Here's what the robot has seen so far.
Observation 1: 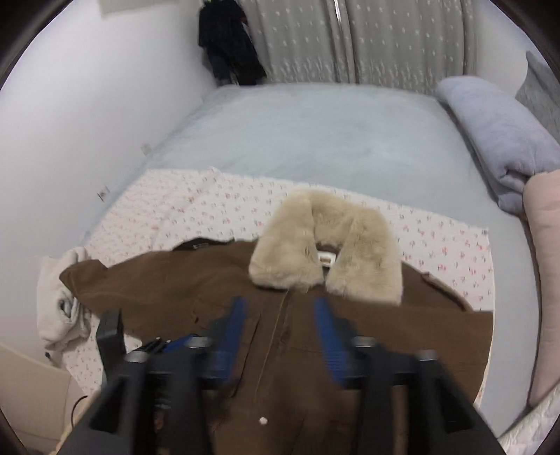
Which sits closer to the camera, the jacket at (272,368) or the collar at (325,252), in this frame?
jacket

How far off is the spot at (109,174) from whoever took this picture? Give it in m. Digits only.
1.100

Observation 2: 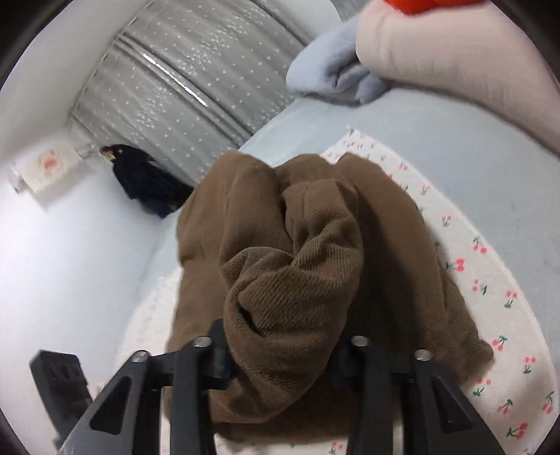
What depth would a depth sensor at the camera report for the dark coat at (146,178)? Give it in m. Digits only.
1.867

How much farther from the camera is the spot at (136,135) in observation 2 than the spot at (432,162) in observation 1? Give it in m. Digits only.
1.280

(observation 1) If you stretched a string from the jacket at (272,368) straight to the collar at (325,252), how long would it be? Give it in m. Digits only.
0.199

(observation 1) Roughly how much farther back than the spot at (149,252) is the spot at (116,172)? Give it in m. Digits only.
0.698

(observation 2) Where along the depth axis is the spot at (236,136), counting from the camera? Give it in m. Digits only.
1.960

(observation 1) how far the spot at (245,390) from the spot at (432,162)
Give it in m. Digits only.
0.707

